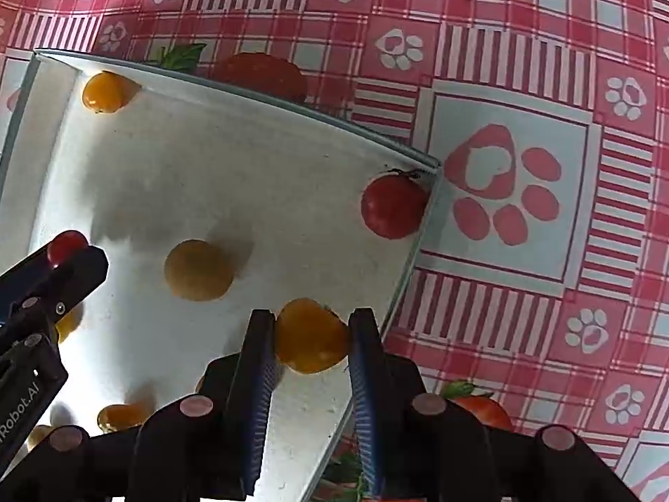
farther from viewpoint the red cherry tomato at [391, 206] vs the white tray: white tray
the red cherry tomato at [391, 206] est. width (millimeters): 23
